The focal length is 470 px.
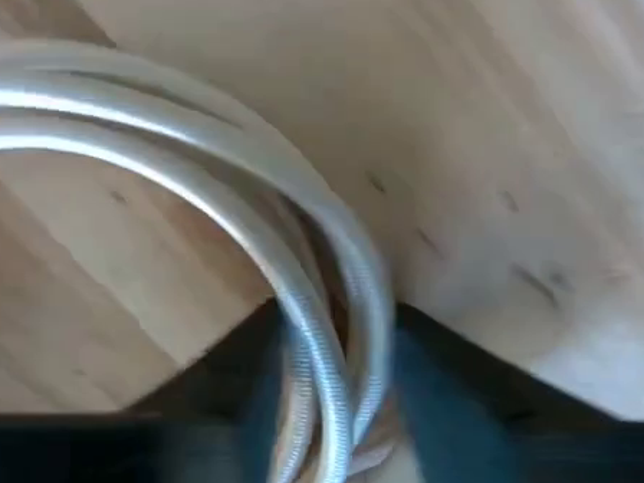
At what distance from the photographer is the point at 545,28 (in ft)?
0.25

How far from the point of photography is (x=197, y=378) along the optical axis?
0.219ft

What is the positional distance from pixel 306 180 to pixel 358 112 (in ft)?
0.05

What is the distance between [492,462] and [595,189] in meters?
0.05

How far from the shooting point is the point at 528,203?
0.279 ft

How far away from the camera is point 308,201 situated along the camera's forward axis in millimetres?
84

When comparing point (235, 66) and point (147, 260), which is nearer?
point (235, 66)

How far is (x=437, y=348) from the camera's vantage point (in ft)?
0.26

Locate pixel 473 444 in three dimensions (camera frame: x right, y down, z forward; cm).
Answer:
(2.2, 3.0, 6.8)

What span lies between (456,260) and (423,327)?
0.01m

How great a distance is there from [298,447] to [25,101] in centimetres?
8.6

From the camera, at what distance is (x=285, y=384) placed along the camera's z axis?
0.10 metres

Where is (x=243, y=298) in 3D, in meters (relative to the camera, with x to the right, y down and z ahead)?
(-0.017, 0.012, 0.101)

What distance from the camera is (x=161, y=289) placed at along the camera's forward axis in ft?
0.33

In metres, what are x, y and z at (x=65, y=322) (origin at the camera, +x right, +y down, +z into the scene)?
(-0.059, 0.019, 0.105)

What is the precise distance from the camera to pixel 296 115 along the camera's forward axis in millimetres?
81

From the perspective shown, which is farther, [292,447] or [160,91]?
[292,447]

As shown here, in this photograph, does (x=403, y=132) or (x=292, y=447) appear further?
(x=292, y=447)

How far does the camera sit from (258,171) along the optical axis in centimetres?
8.2

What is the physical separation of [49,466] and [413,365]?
0.07m
